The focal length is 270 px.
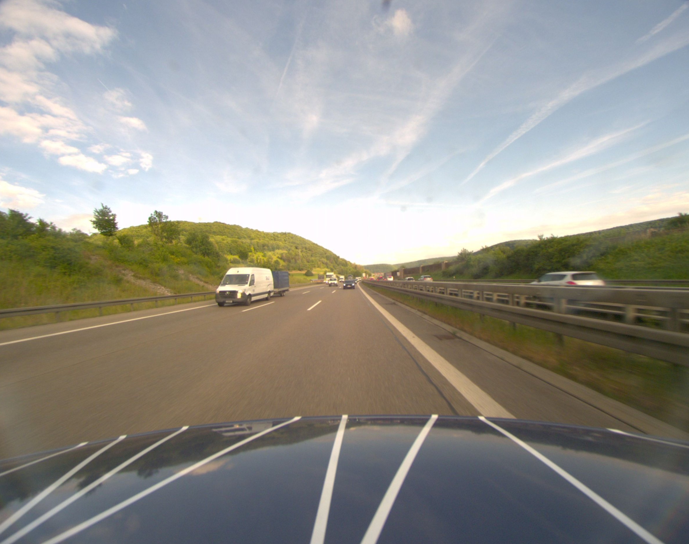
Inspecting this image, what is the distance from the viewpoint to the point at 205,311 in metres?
15.3

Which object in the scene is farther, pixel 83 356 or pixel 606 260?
pixel 606 260

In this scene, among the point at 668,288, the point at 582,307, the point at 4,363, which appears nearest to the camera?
the point at 582,307

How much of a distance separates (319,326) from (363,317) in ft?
8.32

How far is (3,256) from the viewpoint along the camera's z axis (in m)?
17.4

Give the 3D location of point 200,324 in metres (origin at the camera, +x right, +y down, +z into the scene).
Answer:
(-5.81, 2.12, 10.69)

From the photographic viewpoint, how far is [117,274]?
22717 millimetres

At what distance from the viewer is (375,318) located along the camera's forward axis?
35.2ft

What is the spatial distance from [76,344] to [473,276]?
5373 cm

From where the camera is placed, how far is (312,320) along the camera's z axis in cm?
1073

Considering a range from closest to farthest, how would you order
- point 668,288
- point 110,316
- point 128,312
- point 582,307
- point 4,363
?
point 582,307
point 4,363
point 668,288
point 110,316
point 128,312

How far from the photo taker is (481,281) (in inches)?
1846

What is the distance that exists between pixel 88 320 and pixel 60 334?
4843mm

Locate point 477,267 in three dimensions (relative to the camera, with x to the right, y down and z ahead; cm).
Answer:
(2532, -77, 5029)

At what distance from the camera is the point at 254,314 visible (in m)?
13.1

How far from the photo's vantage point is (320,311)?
13.8 meters

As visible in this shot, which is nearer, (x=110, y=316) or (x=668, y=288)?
(x=668, y=288)

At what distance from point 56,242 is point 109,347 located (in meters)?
20.2

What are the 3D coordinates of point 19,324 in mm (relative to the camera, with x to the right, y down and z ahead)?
(-14706, 2404, 12002)

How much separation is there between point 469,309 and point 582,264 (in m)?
31.7

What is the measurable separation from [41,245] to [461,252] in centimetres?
7720

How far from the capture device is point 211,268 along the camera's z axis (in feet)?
141

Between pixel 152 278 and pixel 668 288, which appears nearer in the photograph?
pixel 668 288
